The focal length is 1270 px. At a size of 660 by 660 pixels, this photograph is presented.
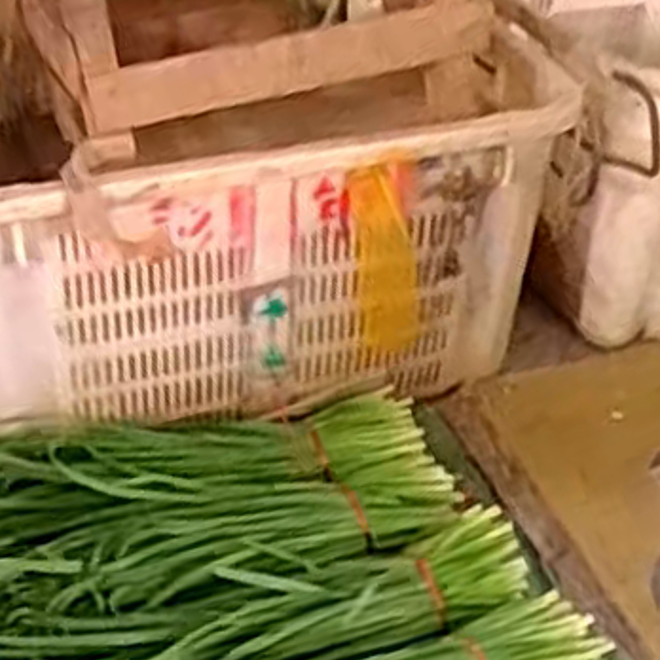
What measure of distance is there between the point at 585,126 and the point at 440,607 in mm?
483

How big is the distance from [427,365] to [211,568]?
1.288 ft

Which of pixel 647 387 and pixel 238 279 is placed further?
pixel 647 387

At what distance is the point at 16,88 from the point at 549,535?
73.1 cm

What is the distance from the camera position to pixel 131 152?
1.149 metres

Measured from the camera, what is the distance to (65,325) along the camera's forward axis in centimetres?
114.6

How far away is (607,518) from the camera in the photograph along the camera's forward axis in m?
1.257

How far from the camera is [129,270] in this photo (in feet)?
3.736

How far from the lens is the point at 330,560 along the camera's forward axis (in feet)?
3.612

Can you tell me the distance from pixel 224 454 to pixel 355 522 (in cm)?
13.8

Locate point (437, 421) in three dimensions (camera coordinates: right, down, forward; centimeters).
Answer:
(11.2, 9.7, 134.2)

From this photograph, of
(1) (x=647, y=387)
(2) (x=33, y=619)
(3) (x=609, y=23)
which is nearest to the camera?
(2) (x=33, y=619)

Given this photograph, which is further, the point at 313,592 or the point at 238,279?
the point at 238,279

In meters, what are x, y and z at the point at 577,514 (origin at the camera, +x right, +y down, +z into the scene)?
(0.243, 0.182, 1.262)

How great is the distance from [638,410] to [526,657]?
18.51 inches

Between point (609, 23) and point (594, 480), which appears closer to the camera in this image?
point (594, 480)

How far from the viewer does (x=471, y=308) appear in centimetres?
132.7

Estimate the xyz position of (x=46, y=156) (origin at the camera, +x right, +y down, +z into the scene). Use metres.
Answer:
(-0.331, -0.202, 1.475)

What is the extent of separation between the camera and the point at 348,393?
4.335 ft

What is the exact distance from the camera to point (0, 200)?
102.3 cm

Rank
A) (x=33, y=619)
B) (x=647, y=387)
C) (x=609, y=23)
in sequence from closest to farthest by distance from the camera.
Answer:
(x=33, y=619) → (x=647, y=387) → (x=609, y=23)

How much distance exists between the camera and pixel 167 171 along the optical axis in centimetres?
108.4

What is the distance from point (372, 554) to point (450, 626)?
9.7 cm
